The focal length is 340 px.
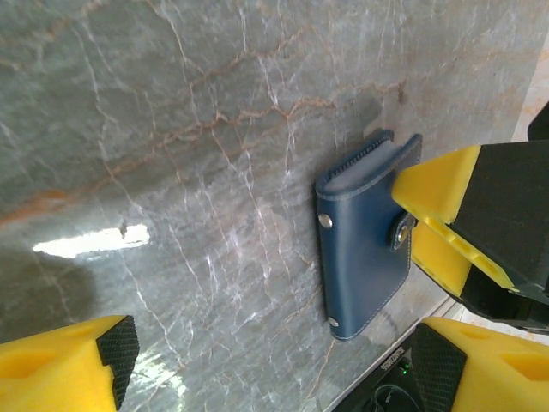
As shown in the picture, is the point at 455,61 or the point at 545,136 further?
the point at 455,61

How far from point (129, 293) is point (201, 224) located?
32 millimetres

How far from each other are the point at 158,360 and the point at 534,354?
11.2 cm

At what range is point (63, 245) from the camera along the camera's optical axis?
87mm

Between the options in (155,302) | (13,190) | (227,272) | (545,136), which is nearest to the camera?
(13,190)

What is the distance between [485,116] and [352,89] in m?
0.243

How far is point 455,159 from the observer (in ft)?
0.457

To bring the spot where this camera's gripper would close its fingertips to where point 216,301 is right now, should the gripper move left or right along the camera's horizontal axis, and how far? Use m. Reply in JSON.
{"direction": "left", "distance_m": 0.023}

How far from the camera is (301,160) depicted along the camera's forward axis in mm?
145

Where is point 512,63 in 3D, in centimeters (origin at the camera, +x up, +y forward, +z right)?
(14.4, 33.8, 24.5)

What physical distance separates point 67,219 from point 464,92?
11.33 inches

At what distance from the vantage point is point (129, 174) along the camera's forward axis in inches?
3.69

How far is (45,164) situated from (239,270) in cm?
8.1

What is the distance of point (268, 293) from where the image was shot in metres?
0.158

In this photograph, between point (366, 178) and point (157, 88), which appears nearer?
point (157, 88)

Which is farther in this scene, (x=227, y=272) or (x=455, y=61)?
(x=455, y=61)

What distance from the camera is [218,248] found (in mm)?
127

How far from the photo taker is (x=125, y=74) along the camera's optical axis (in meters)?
0.085

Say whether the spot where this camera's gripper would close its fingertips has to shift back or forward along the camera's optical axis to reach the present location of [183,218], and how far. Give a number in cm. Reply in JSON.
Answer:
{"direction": "forward", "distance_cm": 1.8}

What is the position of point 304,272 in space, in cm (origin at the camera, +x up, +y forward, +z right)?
(-3.4, 17.5, 1.8)

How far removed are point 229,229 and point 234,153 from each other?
0.029 meters

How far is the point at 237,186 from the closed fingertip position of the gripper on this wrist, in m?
0.054

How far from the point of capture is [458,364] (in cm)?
7.3

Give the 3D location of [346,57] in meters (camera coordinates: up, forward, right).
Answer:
(0.065, 0.146, 0.033)

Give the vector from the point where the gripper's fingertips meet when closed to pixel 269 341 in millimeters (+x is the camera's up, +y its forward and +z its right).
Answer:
(-34, 78, -1)

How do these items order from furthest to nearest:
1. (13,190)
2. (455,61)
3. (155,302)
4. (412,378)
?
(412,378) → (455,61) → (155,302) → (13,190)

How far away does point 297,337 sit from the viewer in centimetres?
19.0
